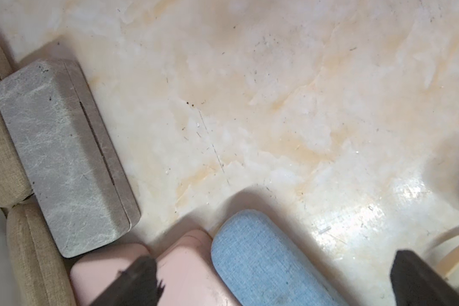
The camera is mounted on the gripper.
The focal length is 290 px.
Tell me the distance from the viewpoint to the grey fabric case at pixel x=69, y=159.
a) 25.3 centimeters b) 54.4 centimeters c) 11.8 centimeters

a)

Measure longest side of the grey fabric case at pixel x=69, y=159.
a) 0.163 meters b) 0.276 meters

a)

